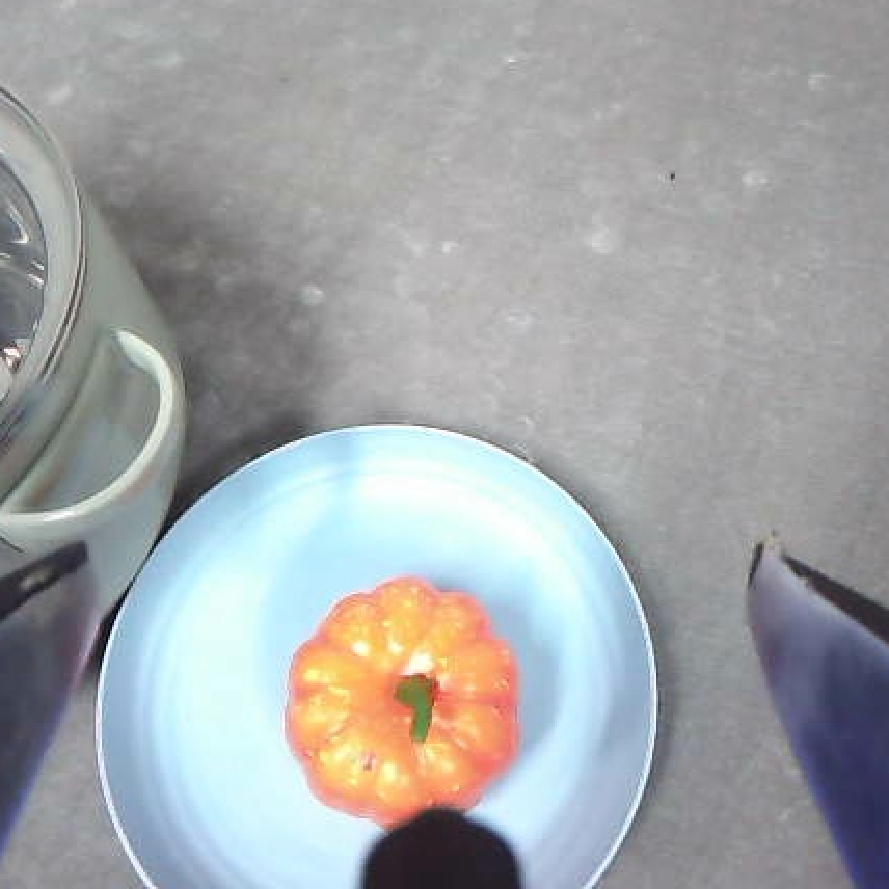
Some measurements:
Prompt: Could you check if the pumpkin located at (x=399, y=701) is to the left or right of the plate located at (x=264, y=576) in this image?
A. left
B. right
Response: B

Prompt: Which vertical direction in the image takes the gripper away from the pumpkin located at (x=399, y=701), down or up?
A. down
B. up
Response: B

